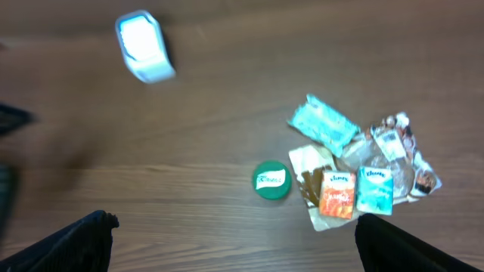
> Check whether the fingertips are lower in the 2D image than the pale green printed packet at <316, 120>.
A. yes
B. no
A. yes
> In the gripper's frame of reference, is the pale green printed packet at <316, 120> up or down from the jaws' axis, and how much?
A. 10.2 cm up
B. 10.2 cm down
B. 10.2 cm down
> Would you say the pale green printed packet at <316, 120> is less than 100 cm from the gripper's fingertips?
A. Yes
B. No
A. Yes
